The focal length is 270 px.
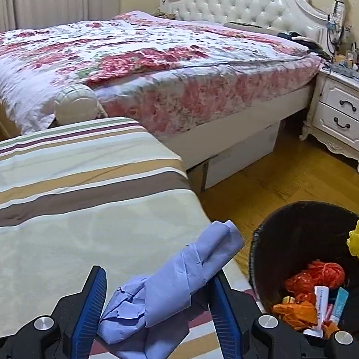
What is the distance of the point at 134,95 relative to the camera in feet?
2.02

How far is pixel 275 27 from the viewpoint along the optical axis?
5.898ft

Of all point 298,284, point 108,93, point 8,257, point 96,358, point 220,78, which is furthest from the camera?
point 220,78

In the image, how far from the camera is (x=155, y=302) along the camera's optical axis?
92 mm

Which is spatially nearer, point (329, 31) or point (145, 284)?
point (145, 284)

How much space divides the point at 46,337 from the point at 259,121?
124.6cm

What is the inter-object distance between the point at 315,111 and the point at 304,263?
4.934 ft

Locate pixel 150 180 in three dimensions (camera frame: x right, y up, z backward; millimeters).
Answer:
(-30, -1, -272)

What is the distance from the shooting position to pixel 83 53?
0.73 metres

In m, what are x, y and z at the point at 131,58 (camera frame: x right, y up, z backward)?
(-0.127, 0.336, -0.673)

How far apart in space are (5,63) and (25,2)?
183.0 cm

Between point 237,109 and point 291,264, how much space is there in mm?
732

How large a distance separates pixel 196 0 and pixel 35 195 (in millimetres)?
2642

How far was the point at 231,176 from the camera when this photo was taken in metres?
1.34

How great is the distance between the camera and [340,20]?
1.41 meters

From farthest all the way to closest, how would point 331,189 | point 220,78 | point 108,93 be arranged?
point 331,189 → point 220,78 → point 108,93

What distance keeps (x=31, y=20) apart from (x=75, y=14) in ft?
1.67

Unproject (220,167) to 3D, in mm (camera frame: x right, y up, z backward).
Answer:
(189, 56, -1219)

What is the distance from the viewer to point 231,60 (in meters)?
0.88

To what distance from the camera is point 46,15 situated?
209.6 centimetres

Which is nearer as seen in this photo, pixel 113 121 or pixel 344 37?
pixel 113 121

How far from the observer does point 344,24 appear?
4.714ft

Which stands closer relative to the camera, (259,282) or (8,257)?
(8,257)
